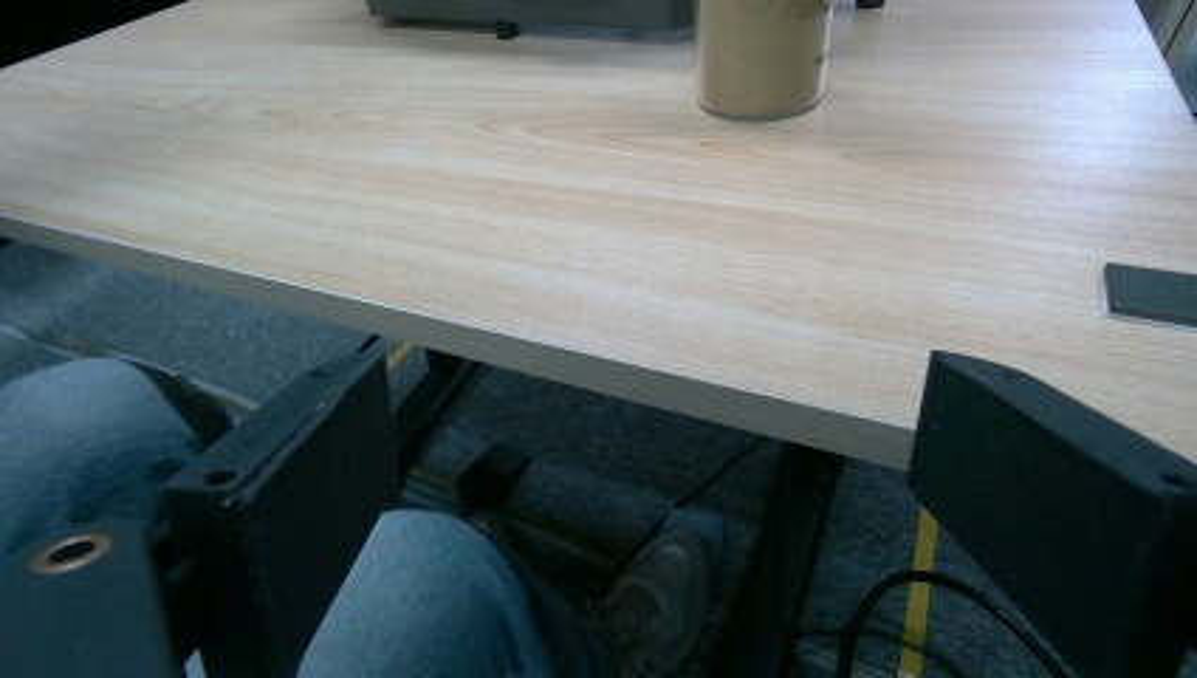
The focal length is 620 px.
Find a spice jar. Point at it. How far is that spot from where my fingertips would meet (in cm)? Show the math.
Where the fingertips would meet: at (646, 374), depth ≈ 11.2 cm
Spice jar: at (763, 35), depth ≈ 24.9 cm
Forward = object depth − fingertip depth = 24.9 − 11.2 = 13.7 cm
Right of the fingertips ≈ 5.9 cm
Down from the fingertips ≈ -13.0 cm
Distance = √(forward² + right² + down²) = √(13.7² + 5.9² + (-13.0)²) = 19.8 cm
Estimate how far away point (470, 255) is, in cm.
22.1
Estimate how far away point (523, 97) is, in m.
0.32
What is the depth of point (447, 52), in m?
0.39
